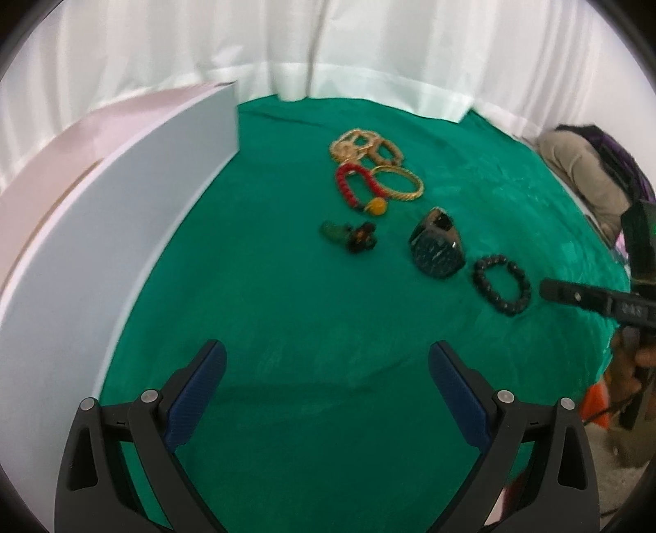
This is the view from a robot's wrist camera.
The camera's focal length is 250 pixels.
Need to know if the white box at pixel (x=123, y=229) is further from the camera than the dark wide cuff at pixel (x=436, y=249). Answer yes or no.
No
Need to know if point (x=191, y=275) is further from the camera than point (x=149, y=338). Answer yes or no.
Yes
Need to know if point (x=208, y=382) is further from the camera than the green cloth at pixel (x=286, y=328). Answer yes or no.
No
